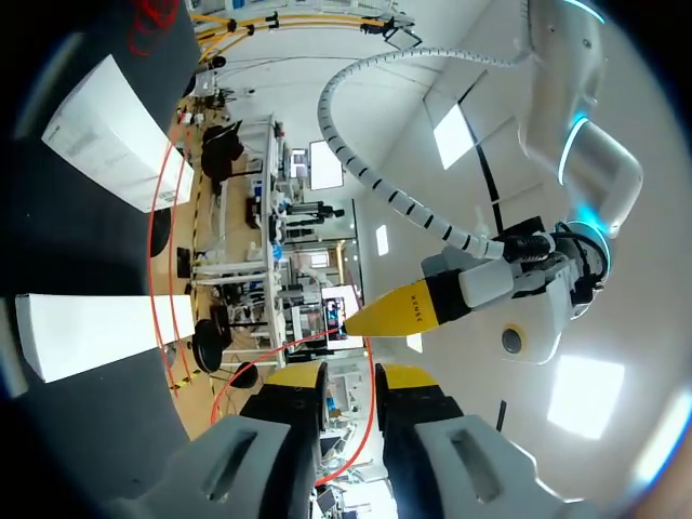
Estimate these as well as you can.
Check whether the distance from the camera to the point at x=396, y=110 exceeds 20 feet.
No
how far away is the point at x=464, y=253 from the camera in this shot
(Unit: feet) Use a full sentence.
From where the picture was taken, the point at x=464, y=253 is about 0.4 feet away.
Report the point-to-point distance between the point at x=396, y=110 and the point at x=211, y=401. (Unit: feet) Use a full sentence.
Taking depth into account, the point at x=396, y=110 and the point at x=211, y=401 are 13.6 feet apart.
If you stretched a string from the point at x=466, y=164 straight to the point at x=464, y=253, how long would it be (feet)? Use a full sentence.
A straight line from the point at x=466, y=164 to the point at x=464, y=253 would be 7.9 feet long.
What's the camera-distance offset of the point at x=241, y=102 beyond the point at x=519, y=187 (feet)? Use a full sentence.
The extra depth of the point at x=241, y=102 over the point at x=519, y=187 is 2.2 feet.
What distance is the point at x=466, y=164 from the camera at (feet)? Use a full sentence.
The estimated depth of the point at x=466, y=164 from the camera is 6.5 feet.
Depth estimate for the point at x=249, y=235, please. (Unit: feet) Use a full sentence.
In camera coordinates, the point at x=249, y=235 has a depth of 12.0 feet.
